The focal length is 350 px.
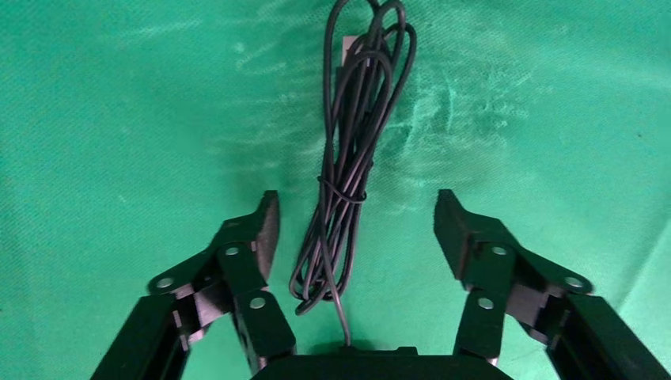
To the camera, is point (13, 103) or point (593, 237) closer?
point (13, 103)

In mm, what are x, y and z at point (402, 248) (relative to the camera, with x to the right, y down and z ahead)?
(36, 30, 191)

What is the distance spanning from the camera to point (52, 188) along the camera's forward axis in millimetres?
160

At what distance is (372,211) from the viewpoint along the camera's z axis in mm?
182

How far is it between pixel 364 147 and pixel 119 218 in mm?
124

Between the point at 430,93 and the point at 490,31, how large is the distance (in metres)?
0.037

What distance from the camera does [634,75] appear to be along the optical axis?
0.170m

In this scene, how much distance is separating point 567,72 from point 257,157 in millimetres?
156

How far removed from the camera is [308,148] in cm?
16.6

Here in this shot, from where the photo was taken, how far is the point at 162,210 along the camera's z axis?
16.9 cm

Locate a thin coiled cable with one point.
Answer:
(353, 166)

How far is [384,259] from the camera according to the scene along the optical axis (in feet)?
0.632

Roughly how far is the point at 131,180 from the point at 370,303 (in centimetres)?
14.2

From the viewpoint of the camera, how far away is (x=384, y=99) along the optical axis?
0.142m

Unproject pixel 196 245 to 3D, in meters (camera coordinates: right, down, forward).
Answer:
(-0.072, 0.026, 0.177)

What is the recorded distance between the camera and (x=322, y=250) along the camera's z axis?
0.555 feet
